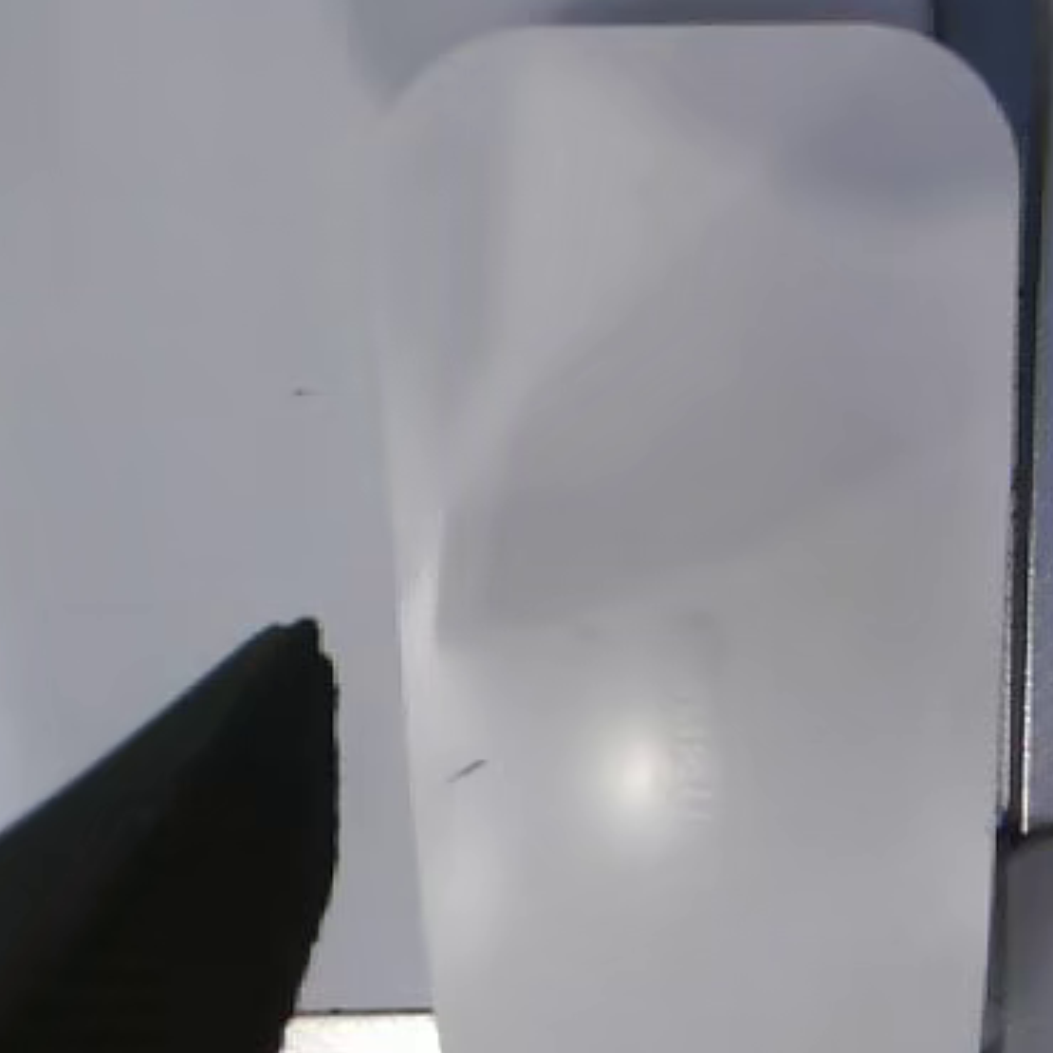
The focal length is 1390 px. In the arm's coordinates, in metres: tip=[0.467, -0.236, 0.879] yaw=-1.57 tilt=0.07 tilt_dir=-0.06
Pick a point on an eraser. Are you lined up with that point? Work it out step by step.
Eraser: pixel (698, 553)
Where the gripper would land: (699, 570)
Error right in the image ≈ 0.000 m
Error up in the image ≈ 0.002 m
Image right, in the arm's axes = (cos(yaw), sin(yaw)) = (cos(-1.57), sin(-1.57)) = (0.001, -1.000)
Image up, in the arm's axes = (-sin(yaw), cos(yaw)) = (1.000, 0.001)
Move = error right × image right + error up × image up = 0.000 × (0.001, -1.000) + 0.002 × (1.000, 0.001) = (0.002, 0.000) m
Target = tip + move = (0.467, -0.236) + (0.002, 0.000) = (0.469, -0.236) m
Length of the move = √(0.002² + 0.000²) = 0.002 m
Lined up (within 0.02 m)? 0.002 < 0.02, so yes
